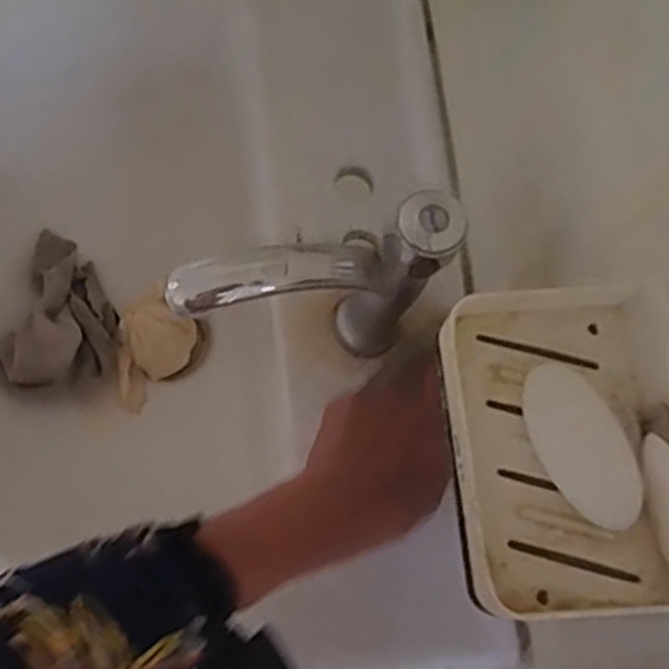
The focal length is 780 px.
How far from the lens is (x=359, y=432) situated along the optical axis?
44.6cm

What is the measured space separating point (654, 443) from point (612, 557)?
48mm

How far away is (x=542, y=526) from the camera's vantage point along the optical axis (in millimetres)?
334

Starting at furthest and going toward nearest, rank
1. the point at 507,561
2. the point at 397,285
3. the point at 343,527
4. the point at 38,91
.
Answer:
1. the point at 38,91
2. the point at 397,285
3. the point at 343,527
4. the point at 507,561

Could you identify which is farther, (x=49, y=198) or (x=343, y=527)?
(x=49, y=198)

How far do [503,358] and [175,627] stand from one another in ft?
0.61

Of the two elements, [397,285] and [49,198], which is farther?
[49,198]

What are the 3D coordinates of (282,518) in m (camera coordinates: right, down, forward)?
(-0.027, 0.095, 0.396)

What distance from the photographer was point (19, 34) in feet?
1.92

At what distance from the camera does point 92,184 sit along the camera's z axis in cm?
67.4

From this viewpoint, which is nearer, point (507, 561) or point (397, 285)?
point (507, 561)

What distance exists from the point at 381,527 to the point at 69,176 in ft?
1.39

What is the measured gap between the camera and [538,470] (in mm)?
342

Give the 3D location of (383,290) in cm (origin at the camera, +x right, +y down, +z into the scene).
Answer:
(2.4, -2.2, 44.8)

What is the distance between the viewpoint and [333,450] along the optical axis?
43.5 centimetres

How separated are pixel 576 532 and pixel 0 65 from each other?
1.700 feet

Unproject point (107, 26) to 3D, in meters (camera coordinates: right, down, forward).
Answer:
(-0.182, -0.242, 0.626)

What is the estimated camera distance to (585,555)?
1.089 ft

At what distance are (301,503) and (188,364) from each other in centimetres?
28.6

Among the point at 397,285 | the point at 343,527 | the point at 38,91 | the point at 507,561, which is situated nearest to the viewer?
the point at 507,561

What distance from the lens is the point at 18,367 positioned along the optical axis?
582mm

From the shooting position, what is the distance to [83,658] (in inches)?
11.89

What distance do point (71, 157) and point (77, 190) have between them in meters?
0.03
